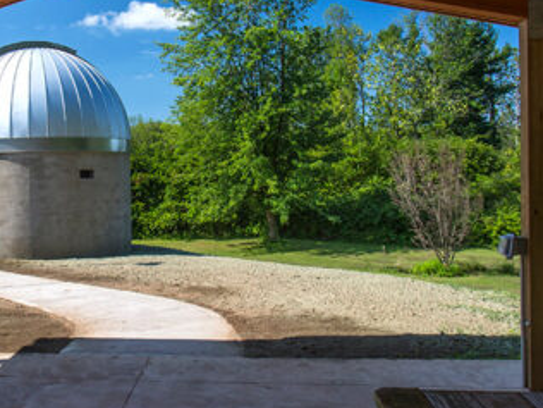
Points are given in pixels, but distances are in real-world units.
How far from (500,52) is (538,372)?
24.3 meters

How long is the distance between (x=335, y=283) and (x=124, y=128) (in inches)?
248

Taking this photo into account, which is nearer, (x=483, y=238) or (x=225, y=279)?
(x=225, y=279)

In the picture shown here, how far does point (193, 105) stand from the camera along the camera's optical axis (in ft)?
56.1

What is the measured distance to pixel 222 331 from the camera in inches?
255

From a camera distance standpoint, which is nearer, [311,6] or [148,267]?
[148,267]

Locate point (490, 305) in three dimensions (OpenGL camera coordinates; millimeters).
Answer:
(2610, -1256, -8646)

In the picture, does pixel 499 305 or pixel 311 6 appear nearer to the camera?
pixel 499 305

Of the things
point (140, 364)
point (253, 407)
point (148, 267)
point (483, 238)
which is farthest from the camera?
point (483, 238)

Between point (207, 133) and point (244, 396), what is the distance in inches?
535

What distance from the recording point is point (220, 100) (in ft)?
56.8

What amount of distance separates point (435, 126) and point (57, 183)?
559 inches

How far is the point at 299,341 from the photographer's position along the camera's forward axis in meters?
6.22

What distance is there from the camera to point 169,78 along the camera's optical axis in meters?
17.5

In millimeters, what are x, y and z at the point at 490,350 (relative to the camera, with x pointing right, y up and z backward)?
(1932, -1341, -6405)

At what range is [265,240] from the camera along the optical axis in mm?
18330

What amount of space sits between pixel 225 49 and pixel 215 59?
15.2 inches

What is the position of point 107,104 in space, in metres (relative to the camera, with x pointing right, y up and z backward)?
(-3.55, 2.16, -13.23)

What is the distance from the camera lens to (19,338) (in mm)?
5770

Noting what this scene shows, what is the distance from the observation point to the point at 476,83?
26.3 metres

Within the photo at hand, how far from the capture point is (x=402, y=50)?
25030mm

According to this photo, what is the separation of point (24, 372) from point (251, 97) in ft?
45.5

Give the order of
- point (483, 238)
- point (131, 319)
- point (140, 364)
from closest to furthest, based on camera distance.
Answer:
point (140, 364) < point (131, 319) < point (483, 238)
